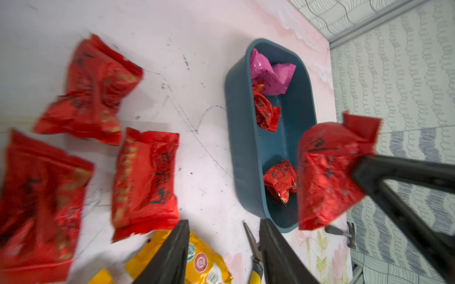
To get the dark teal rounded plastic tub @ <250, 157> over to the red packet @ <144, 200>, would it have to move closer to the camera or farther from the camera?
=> closer
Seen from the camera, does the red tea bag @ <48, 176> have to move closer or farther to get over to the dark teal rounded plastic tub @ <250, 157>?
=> farther
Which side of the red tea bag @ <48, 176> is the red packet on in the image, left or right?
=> right
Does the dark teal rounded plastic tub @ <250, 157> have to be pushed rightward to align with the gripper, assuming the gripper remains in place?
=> no
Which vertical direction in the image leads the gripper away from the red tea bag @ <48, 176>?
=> down
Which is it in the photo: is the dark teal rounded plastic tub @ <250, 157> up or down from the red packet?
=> up
